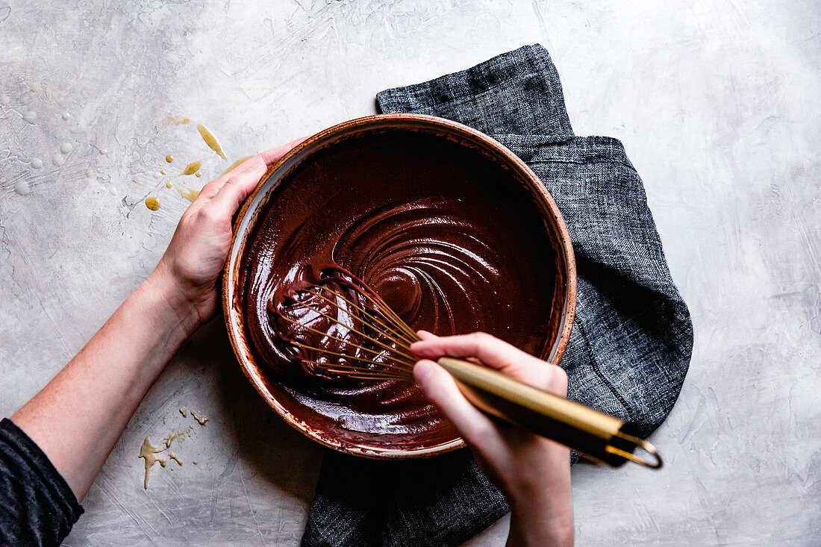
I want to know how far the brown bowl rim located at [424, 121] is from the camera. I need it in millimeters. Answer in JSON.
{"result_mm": 577}
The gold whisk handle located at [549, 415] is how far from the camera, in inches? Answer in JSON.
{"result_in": 16.2}
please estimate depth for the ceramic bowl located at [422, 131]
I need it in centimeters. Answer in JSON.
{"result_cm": 58.9}
